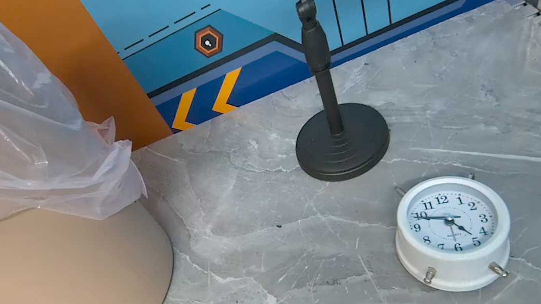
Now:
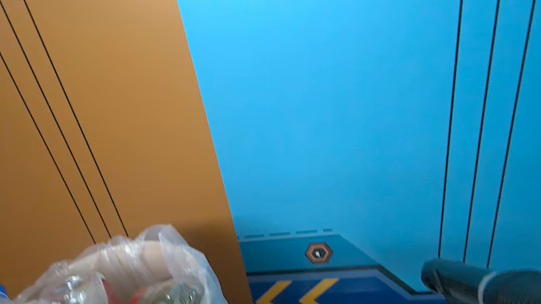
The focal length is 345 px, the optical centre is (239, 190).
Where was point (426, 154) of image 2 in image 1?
out of view
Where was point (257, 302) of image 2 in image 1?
[173, 125]
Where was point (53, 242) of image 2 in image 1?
out of view
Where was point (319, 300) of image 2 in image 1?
[230, 101]
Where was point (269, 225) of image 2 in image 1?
[143, 23]
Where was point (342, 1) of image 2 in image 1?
out of view
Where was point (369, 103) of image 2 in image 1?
out of view
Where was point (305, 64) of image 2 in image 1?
out of view
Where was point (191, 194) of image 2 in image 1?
[42, 12]
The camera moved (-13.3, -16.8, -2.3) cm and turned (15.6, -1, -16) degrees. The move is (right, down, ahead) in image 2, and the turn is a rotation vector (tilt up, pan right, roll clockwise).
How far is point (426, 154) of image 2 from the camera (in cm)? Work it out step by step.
In image 1: out of view, so can't triangulate
Depth by eye ≈ 47.6 cm
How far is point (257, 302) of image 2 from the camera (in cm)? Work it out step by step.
In image 1: (173, 125)
Lens distortion: small, but non-square pixels can throw off triangulation
Depth by eye ≈ 66.4 cm
